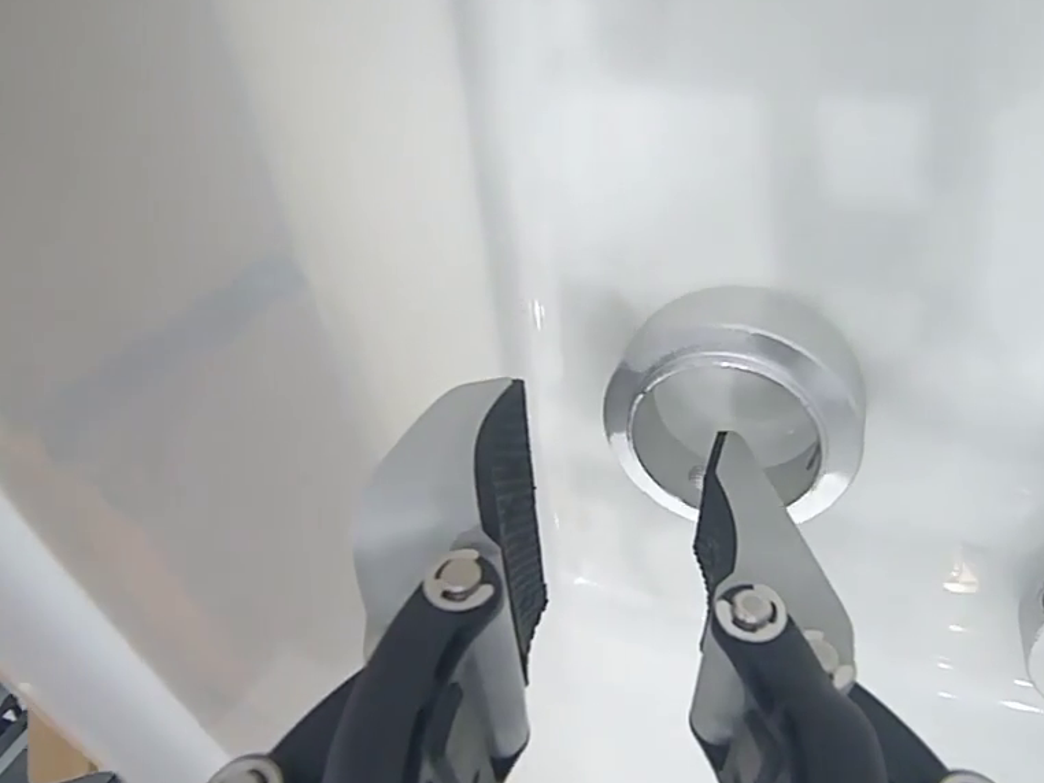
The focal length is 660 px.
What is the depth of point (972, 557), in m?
0.140
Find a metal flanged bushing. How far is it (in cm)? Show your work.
Location: (730, 358)
Edges: (605, 399), (865, 406)
Span in the image = sqrt((865 - 605)^2 + (406 - 399)^2) = 260 px
Actual span: about 4.9 cm
Distance from the camera = focal length * actual span / span in the image = 660 * 4.9 / 260 = 12.4 cm
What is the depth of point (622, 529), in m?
0.172
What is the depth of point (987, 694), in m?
0.166
